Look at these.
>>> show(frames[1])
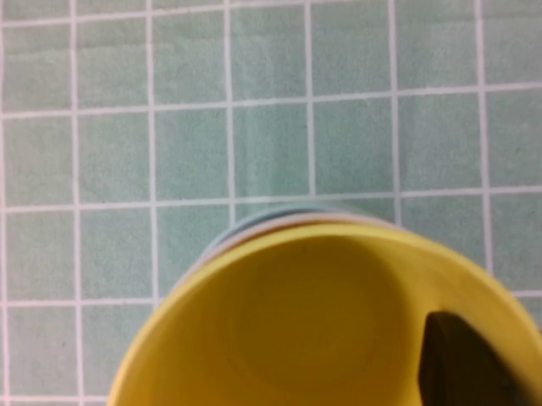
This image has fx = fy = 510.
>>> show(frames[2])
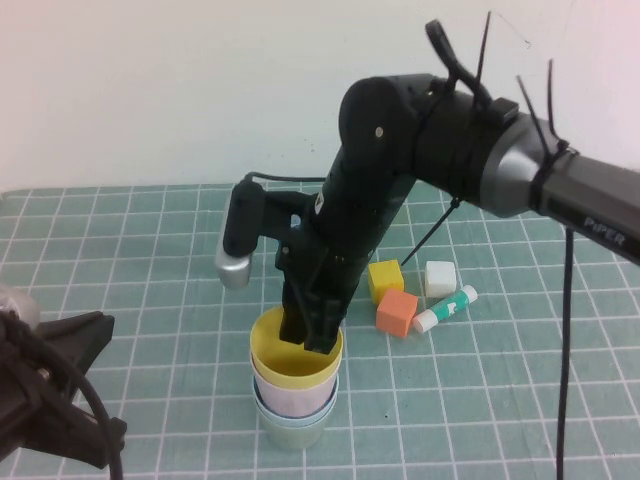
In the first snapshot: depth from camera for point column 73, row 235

0.269 meters

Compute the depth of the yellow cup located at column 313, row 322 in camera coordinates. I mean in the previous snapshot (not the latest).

0.219 meters

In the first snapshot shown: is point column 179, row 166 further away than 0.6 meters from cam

no

